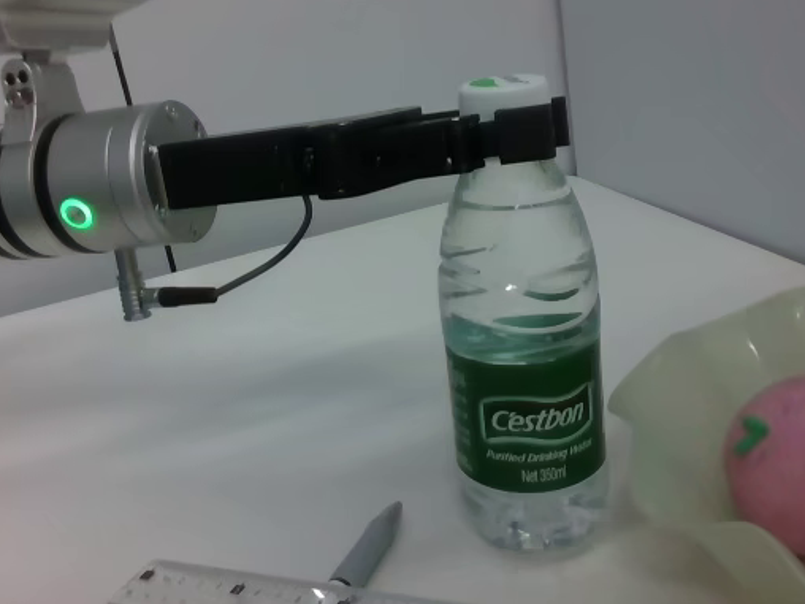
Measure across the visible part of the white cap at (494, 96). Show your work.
Physical span ~ 3.0 cm
Edge pixels: (460, 105), (548, 83)
Span in pixels = sqrt((548 - 460)**2 + (105 - 83)**2) = 91 px
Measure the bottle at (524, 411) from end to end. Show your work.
Physical span ~ 15.1 cm
Edge pixels: (512, 165), (532, 549)
Span in pixels = sqrt((532 - 512)**2 + (549 - 165)**2) = 385 px
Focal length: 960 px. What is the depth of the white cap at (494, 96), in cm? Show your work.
Depth = focal length * physical span / span in pixels = 960 * 3.0 / 91 = 31.6 cm
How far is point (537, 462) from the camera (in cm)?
35.9
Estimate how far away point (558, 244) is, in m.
0.34
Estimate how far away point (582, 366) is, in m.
0.35
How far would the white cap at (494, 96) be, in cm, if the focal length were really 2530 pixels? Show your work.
Depth = focal length * physical span / span in pixels = 2530 * 3.0 / 91 = 83.4 cm
